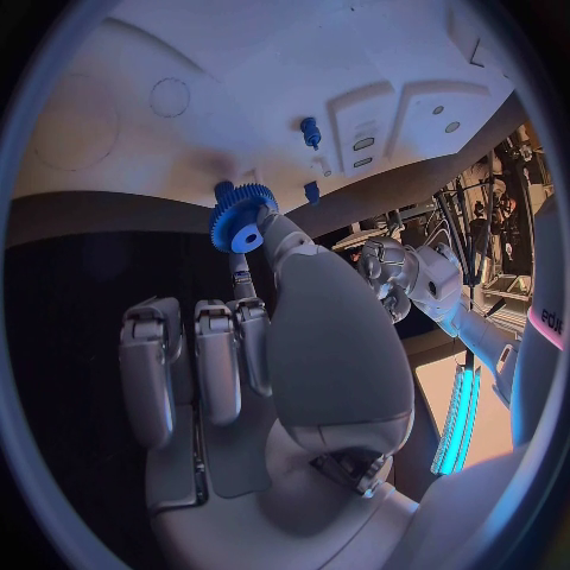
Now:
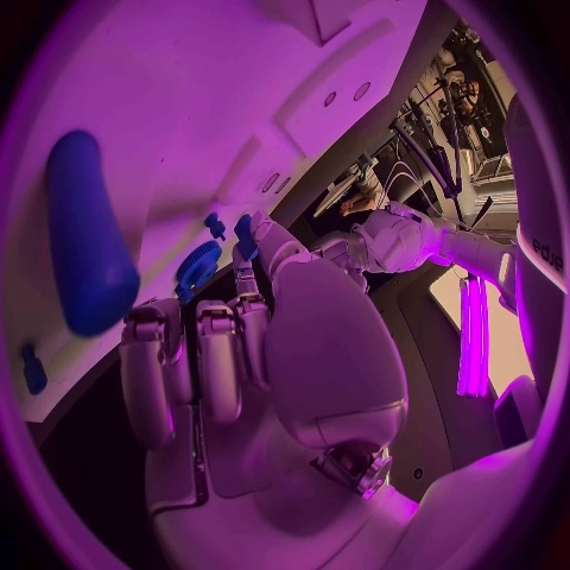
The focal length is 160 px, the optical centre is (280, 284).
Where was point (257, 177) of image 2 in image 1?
[367, 122]
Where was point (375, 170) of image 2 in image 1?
[402, 235]
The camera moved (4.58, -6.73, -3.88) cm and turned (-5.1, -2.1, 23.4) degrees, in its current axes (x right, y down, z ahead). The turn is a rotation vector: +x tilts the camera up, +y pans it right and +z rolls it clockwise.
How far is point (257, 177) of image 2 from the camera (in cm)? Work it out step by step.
Same point in image 1: (367, 122)
Lens distortion: too large to triangulate
Depth by eye ≈ 12.4 cm
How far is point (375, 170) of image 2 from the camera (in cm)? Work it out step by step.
Same point in image 1: (402, 235)
Lens distortion: too large to triangulate
Depth by eye ≈ 111.7 cm
